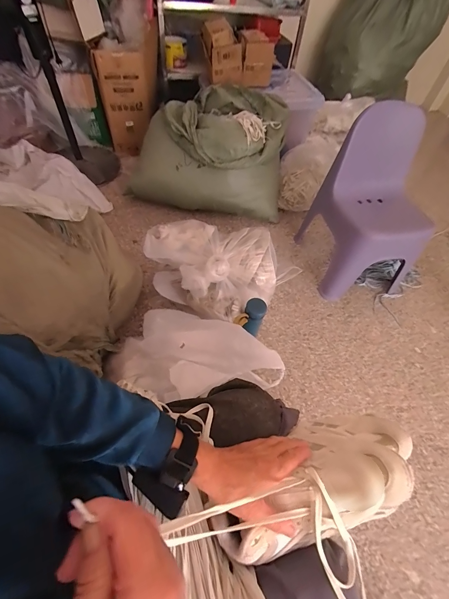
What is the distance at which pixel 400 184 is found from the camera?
3.346ft

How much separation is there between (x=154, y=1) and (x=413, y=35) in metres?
1.354

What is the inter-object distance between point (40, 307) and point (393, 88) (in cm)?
218.4

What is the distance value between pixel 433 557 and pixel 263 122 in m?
1.507

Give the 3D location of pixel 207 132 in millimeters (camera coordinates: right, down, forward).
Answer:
(-67, -651, 1093)

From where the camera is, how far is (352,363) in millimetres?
994

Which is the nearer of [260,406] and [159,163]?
[260,406]

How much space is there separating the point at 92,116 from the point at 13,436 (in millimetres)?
1607

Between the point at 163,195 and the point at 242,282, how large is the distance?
0.679m

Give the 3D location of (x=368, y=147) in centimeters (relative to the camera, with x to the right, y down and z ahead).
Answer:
(48.3, -50.8, 93.6)

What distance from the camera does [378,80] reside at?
156.1cm

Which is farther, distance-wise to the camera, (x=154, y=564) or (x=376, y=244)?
(x=376, y=244)

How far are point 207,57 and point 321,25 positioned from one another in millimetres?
1260

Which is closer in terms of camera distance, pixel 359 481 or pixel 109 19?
pixel 359 481

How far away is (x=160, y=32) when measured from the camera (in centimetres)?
116.3

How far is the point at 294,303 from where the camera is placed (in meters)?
1.127

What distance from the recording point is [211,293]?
3.077 ft

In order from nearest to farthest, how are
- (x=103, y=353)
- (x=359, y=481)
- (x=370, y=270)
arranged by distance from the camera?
(x=359, y=481) → (x=103, y=353) → (x=370, y=270)

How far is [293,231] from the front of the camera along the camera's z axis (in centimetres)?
133.6

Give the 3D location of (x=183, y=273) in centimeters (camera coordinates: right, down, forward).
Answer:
(-12.8, -8.1, 87.7)

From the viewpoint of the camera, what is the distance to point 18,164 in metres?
1.394

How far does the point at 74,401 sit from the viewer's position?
0.310 metres

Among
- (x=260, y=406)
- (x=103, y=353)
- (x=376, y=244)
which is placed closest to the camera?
(x=260, y=406)
